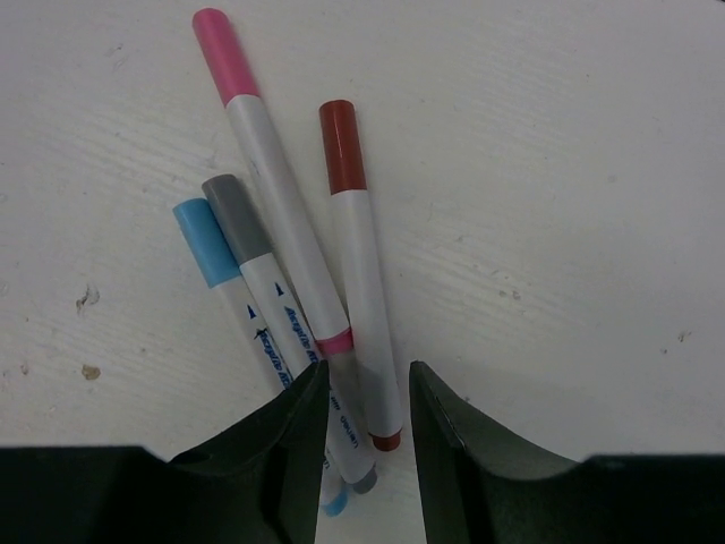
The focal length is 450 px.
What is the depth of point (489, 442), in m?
0.076
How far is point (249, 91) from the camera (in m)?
0.147
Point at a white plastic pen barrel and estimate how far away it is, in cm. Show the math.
Pixel: (253, 127)
Edge pixels: (258, 186), (291, 174)
Size in the image = sqrt((291 - 258)^2 + (186 - 174)^2) = 35 px
Actual size: about 1.2 cm
Depth = focal length * actual size / size in the image = 450 * 1.2 / 35 = 15.4 cm
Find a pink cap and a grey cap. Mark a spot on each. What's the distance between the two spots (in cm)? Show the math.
Pink cap: at (222, 51), depth: about 14.5 cm
Grey cap: at (228, 197), depth: about 15.0 cm
Difference across the image: about 4.7 cm
Depth difference = 15.0 - 14.5 = 0.5 cm
Straight-line distance = sqrt(difference across the image^2 + depth difference^2) = sqrt(4.7^2 + 0.5^2) = 4.7 cm
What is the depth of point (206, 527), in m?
0.050
